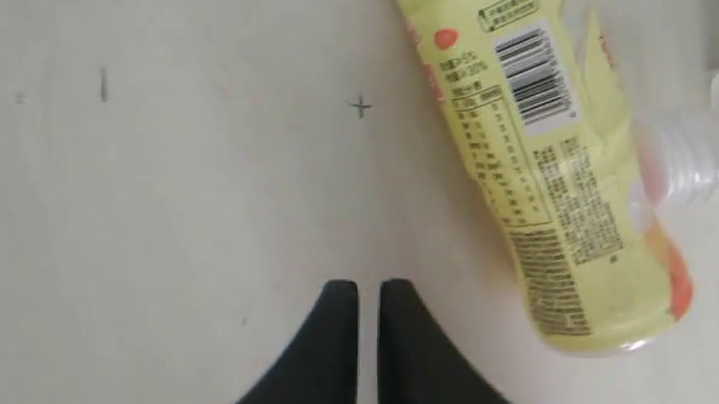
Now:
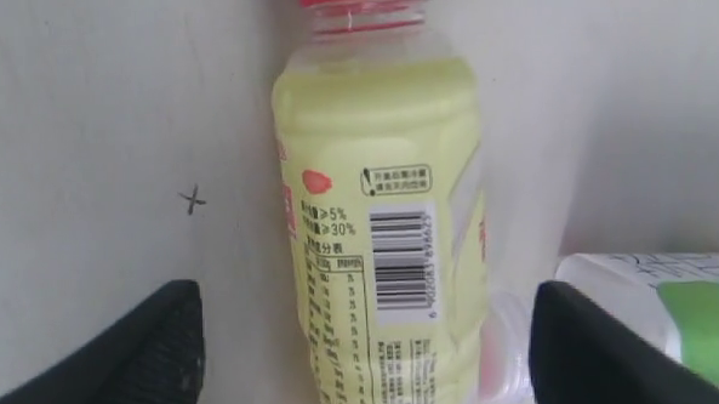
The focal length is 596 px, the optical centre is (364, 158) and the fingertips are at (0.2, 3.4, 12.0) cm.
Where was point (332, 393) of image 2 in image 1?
[510, 213]
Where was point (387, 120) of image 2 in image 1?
out of view
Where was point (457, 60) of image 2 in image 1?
out of view
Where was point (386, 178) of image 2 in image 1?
[499, 12]
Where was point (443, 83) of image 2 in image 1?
out of view
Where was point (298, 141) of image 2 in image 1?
[423, 12]
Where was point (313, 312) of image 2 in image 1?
[475, 152]
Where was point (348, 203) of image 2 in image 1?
[475, 44]
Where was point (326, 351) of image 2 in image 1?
[493, 176]
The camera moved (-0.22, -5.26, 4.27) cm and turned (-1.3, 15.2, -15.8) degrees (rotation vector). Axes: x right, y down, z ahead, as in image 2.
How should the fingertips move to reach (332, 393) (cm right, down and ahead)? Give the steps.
Same point in image 1: (510, 213)
Lens distortion: small
With the camera's turn undone = (510, 213) rotated by (1.3, -15.2, 15.8) degrees = (333, 213)
Shift in y = 213 - 393 = -180 px
Pixels from centre = 213 - 158 = 55 px
Depth = (focal length * move down - pixels from centre * move ahead) / shift = (596 * (-5.26) - 55 * 4.27) / (-180) = (-3134.96 - 234.85) / (-180) = -3369.81 / (-180) = 18.7 cm
Right of the camera = (x - centre x) * depth / focal length = (332 - 364) * 18.7 / 596 = -1.0 cm
Down from the camera = (y - centre y) * depth / focal length = (393 - 158) * 18.7 / 596 = 7.4 cm
From the fingertips = (right, down, depth) - fingertips = (-1.0, 7.4, 18.7) - (0.2, 3.4, 12.0) = (-1.2, 4.0, 6.7) cm
Would the fingertips close on that exact spot? no
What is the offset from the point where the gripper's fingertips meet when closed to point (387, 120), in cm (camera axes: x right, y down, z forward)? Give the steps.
Same point in image 1: out of view, so can't triangulate
Depth by eye ~ 15.9 cm
Right of the camera = (x - centre x) * depth / focal length = (387 - 364) * 15.9 / 596 = 0.6 cm
Down from the camera = (y - centre y) * depth / focal length = (120 - 158) * 15.9 / 596 = -1.0 cm
From the fingertips = (right, down, depth) - fingertips = (0.6, -1.0, 15.9) - (0.2, 3.4, 12.0) = (0.4, -4.4, 3.9) cm
Would the fingertips close on that exact spot? no
